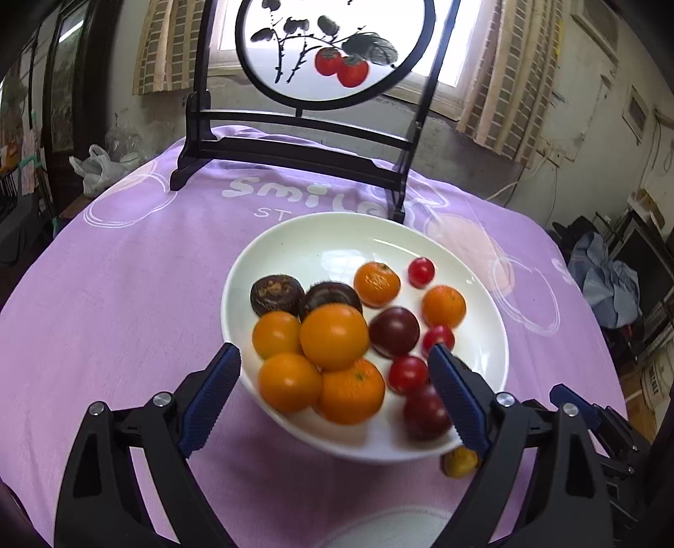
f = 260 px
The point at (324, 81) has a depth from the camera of twenty-seven centimetres.
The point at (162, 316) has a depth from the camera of eighteen centimetres.
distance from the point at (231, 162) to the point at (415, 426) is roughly forty-six centimetres
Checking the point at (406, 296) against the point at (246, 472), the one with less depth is the point at (246, 472).
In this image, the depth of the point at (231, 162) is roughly forty centimetres.
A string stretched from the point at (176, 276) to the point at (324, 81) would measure thirty centimetres.
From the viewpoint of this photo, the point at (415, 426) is fourteen centimetres away.
